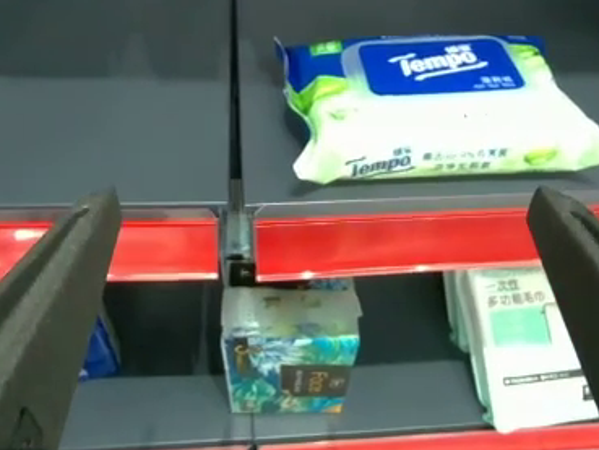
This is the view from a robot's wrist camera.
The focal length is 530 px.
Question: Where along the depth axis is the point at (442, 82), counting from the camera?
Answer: ~32.3 centimeters

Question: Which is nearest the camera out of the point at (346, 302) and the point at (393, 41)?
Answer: The point at (393, 41)

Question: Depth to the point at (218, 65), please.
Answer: ~41.6 centimeters

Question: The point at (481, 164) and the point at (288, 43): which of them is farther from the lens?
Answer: The point at (288, 43)

